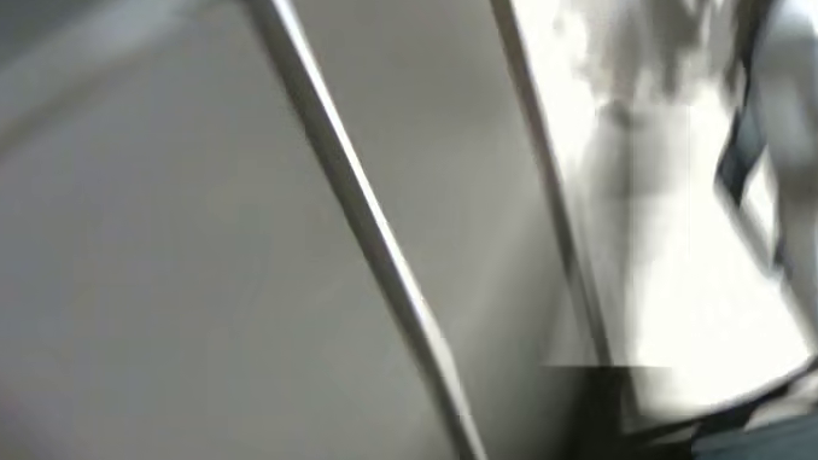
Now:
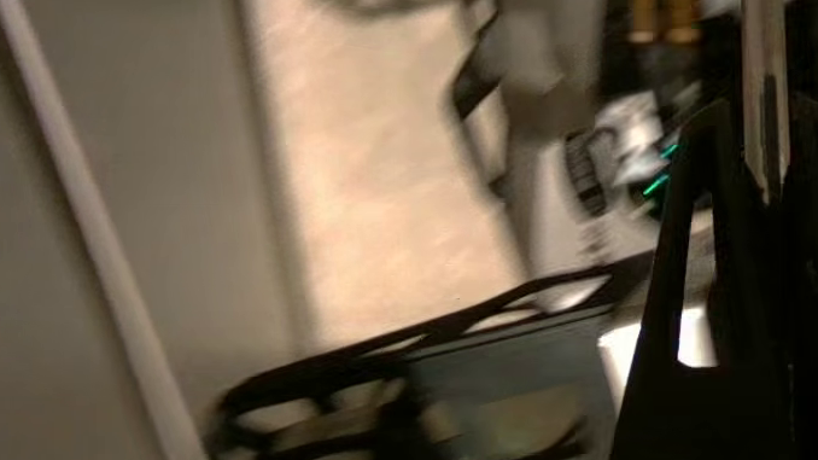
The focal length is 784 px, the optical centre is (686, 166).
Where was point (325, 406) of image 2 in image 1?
out of view
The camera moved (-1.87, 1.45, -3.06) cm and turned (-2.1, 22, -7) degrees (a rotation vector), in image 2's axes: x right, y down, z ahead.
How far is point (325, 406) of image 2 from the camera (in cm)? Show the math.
Same point in image 1: out of view, so can't triangulate
Depth by eye: about 41.4 cm
